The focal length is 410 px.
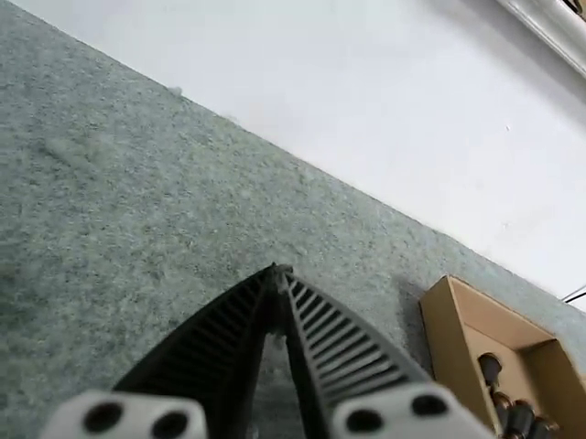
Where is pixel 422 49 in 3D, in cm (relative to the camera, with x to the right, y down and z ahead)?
(13.0, -17.2, 41.5)

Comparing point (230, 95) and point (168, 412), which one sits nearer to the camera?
point (168, 412)

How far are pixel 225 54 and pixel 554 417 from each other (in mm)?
466

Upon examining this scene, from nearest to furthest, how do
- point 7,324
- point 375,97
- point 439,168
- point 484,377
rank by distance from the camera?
point 7,324 < point 484,377 < point 375,97 < point 439,168

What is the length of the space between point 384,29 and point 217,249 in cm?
27.1

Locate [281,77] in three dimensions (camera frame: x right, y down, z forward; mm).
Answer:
(-11, -148, 426)

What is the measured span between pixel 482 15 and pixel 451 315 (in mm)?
285

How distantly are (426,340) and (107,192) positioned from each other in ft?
0.940

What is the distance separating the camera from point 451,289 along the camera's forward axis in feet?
1.216

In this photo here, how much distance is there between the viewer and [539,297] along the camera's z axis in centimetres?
60.0

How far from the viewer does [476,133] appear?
476 mm

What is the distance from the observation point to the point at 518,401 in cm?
34.8

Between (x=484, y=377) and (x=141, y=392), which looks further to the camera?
(x=484, y=377)

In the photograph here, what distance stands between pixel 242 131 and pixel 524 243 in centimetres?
42.6

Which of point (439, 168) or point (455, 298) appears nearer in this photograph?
point (455, 298)

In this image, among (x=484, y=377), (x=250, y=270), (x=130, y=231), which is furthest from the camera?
(x=484, y=377)

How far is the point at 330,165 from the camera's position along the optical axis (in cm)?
49.4

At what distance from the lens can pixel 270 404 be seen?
0.238 meters

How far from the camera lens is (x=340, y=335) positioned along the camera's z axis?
98mm

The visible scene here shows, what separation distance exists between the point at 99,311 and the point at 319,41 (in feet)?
1.045

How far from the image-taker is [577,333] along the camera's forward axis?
58.7cm

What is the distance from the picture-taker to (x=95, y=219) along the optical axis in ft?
0.852

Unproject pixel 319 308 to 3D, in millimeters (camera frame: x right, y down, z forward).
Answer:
(7, 23, 109)
